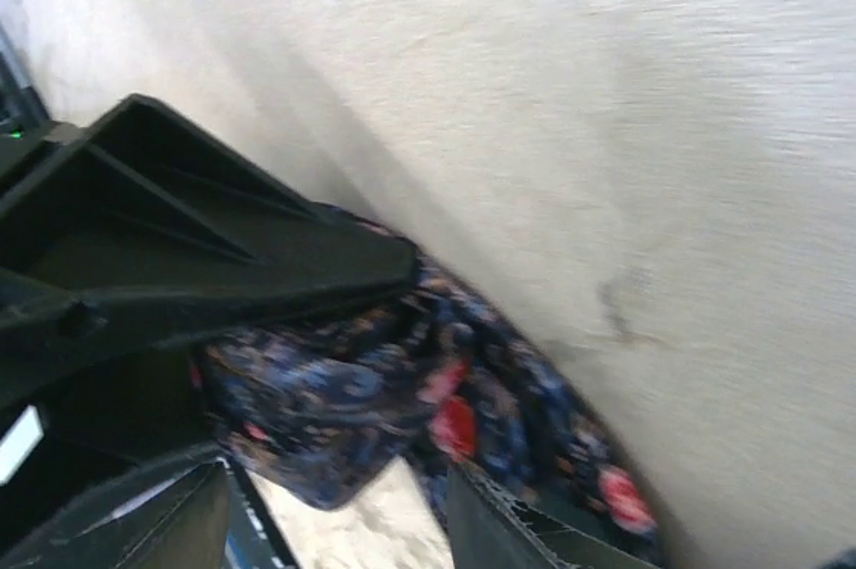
**In this wrist-cam shot, is the fabric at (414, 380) on the left or the right side of the fingers?**
right

